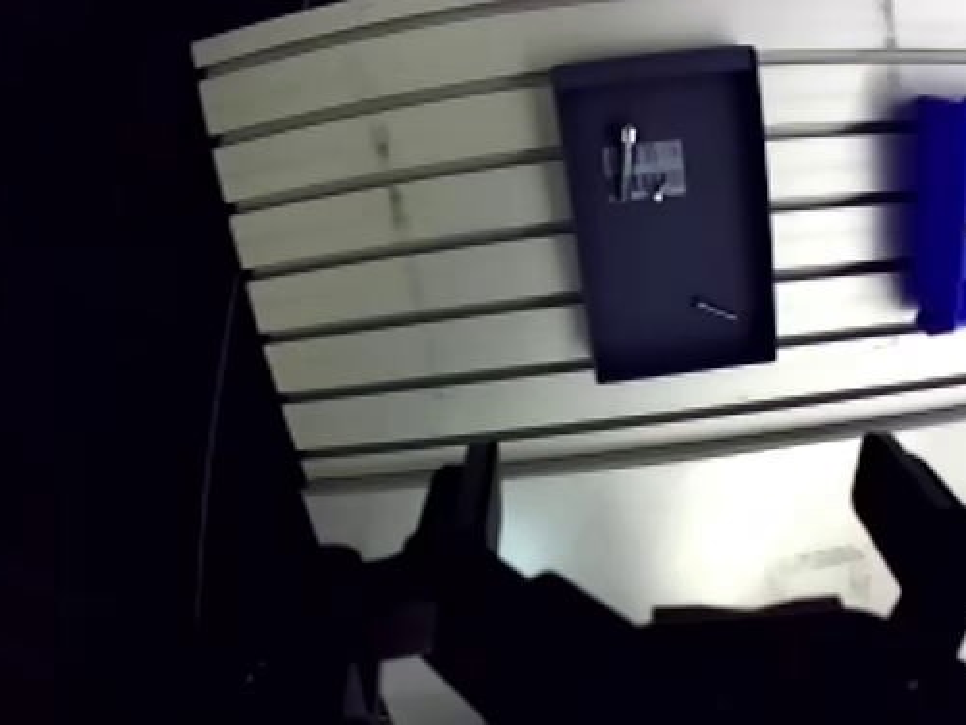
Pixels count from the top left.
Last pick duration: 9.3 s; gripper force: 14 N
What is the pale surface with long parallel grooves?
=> A slotted table or panel
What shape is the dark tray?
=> Rectangular
How distant is the shallow black rectangular tray at (673, 243) from the slotted aluminium table at (415, 251) (inches)?
=> Approximately 6.9 inches.
Teleop here, how wide is the shallow black rectangular tray at (673, 243) so I can set the jaws (inches)?
=> Approximately 5.0 inches.
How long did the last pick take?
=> The last pick took 9.3 s.
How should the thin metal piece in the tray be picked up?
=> Close the gripper gently across its narrow width, keeping the fingertips clear of the tray floor.
